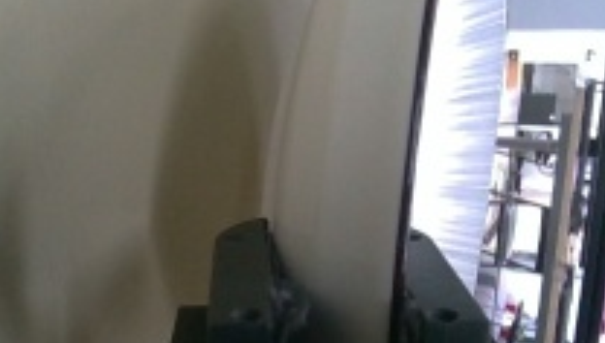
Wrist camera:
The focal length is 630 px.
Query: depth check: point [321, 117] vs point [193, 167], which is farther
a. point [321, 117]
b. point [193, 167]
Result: b.
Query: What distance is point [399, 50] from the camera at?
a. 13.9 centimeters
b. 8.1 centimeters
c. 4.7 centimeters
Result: b.
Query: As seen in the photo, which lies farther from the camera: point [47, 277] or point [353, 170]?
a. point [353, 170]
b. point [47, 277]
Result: b.
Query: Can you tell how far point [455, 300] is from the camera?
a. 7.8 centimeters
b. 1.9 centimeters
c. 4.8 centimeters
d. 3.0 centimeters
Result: a.
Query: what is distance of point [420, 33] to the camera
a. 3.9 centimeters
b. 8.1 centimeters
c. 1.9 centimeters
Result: b.
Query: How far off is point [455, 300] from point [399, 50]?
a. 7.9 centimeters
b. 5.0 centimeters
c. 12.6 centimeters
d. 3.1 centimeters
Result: d.
